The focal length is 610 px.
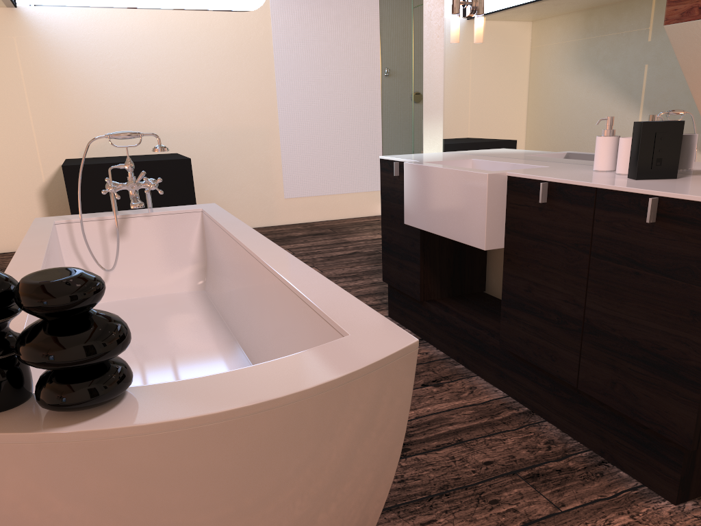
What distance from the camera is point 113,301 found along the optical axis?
2.69 m

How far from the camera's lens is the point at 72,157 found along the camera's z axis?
5171 millimetres

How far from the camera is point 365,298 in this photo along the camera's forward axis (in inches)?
141

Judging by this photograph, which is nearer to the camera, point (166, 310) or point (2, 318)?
point (2, 318)

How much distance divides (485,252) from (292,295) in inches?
62.9

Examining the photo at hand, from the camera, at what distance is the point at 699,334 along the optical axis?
1.48 m

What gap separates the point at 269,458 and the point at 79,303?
38 centimetres

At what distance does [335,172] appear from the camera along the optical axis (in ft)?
20.0

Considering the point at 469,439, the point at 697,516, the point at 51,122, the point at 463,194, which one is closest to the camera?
the point at 697,516

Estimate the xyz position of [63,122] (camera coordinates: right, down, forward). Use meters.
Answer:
(-2.40, -1.38, 5.07)

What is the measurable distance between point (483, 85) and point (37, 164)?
3.99m

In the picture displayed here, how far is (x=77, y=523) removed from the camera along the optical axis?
0.95 meters

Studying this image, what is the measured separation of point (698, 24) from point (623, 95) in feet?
1.03

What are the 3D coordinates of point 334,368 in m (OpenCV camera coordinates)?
(-0.03, 0.14, 1.02)

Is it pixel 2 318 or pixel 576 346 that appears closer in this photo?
pixel 2 318

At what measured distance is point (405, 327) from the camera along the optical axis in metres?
3.09

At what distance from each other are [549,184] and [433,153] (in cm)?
126

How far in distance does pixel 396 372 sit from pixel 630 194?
0.92 metres

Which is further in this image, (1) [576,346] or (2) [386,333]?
(1) [576,346]

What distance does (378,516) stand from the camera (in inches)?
55.9

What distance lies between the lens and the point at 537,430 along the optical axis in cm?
208

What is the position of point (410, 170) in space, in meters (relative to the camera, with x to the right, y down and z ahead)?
(0.25, -0.49, 2.55)

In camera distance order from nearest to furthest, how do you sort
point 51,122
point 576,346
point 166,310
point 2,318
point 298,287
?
point 2,318, point 298,287, point 576,346, point 166,310, point 51,122
